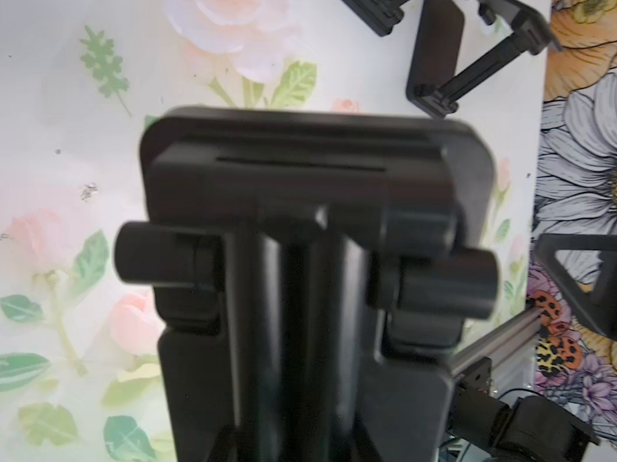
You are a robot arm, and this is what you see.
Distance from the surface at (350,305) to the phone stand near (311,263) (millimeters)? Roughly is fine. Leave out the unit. 11
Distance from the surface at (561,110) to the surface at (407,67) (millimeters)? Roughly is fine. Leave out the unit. 426
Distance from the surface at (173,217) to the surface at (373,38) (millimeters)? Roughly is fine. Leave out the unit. 354
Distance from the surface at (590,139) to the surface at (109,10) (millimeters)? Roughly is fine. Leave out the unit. 721
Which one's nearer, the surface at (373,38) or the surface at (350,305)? surface at (350,305)
